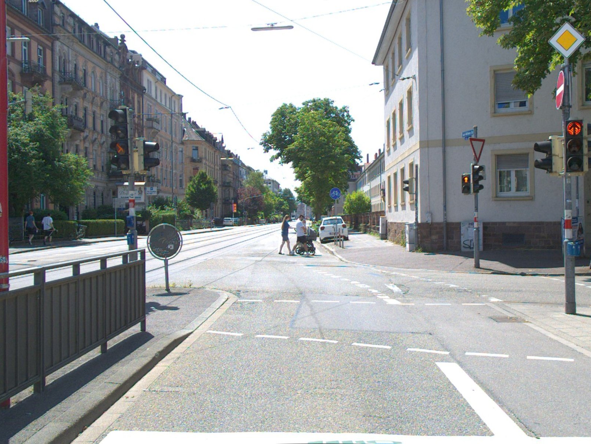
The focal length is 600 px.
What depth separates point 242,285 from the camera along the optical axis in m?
13.3

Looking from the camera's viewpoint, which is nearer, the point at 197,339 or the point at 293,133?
the point at 197,339

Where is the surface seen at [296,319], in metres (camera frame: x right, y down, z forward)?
(0.02, 1.43, 9.15)

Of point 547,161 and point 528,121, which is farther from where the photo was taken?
point 528,121

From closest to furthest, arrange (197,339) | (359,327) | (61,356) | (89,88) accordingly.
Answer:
(61,356) < (197,339) < (359,327) < (89,88)

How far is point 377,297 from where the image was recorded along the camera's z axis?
11.7 m

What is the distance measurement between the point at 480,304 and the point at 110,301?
22.7ft

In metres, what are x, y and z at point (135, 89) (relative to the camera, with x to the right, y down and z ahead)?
(-19.34, -15.25, 72.84)

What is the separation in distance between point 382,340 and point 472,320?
2.15 m

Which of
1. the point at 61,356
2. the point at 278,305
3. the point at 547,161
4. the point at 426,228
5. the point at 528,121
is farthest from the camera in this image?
the point at 426,228

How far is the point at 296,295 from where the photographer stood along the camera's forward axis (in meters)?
11.9

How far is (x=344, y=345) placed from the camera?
7.35 metres

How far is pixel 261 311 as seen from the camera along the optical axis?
9829mm

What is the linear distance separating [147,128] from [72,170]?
40.6 m

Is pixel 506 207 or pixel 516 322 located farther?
pixel 506 207

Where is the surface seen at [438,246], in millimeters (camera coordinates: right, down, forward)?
(5520, 896, 22864)

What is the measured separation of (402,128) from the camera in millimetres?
28441

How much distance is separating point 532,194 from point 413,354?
16558 millimetres

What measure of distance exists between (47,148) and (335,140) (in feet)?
79.9

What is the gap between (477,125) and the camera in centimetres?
2229

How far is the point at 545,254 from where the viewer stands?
20.0 m

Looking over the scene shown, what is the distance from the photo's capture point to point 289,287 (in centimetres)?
1277

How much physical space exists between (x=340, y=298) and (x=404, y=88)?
692 inches
